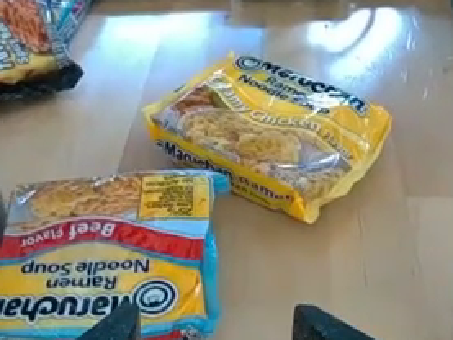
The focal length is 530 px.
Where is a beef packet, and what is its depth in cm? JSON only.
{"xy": [100, 260], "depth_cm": 27.9}
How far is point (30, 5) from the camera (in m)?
0.450
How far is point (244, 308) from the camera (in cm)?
28.6
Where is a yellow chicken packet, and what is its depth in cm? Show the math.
Position in the image: (270, 126)
Edge pixels: (175, 91), (364, 174)
Span in pixels = √((364 - 175)² + (174 - 91)²) = 206 px
Actual span ≈ 13.7 cm
Distance from the camera = focal length · actual span / span in pixels = 530 · 13.7 / 206 = 35.2 cm
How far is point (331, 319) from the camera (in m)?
0.099
